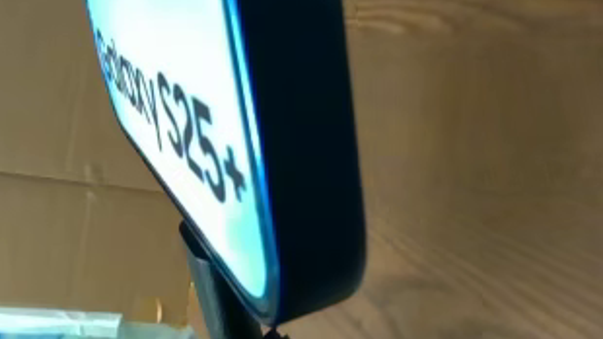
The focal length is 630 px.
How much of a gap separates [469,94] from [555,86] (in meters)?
0.075

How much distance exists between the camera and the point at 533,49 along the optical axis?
1.351 feet

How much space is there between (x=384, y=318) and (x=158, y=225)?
1.715 ft

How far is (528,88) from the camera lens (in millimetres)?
413

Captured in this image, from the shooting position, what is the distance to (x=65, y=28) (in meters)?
0.842

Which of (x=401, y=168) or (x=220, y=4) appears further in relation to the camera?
(x=401, y=168)

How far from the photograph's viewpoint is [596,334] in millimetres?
348

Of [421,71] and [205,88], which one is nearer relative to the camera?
[205,88]

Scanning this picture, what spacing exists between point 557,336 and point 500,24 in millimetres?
204

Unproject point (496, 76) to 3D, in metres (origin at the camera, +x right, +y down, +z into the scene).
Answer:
(0.129, -0.062, 0.439)

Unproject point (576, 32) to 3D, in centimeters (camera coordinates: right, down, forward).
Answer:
(15.8, -8.0, 38.4)

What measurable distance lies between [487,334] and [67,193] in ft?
2.171

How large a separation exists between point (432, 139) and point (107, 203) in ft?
1.896

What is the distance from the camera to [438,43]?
50.1 centimetres

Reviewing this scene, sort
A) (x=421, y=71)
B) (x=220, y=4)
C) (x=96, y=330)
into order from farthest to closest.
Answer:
(x=96, y=330), (x=421, y=71), (x=220, y=4)

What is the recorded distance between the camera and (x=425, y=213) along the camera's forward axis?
489 millimetres

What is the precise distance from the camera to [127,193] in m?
0.925

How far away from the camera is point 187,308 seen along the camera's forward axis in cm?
100.3

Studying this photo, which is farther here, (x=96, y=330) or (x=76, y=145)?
(x=96, y=330)

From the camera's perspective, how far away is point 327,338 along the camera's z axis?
1.947 ft

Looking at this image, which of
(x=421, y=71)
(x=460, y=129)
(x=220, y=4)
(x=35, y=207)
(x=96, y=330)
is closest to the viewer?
(x=220, y=4)

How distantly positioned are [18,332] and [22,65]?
39.6cm

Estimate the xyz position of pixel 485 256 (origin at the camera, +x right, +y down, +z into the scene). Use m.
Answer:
(0.118, 0.056, 0.427)
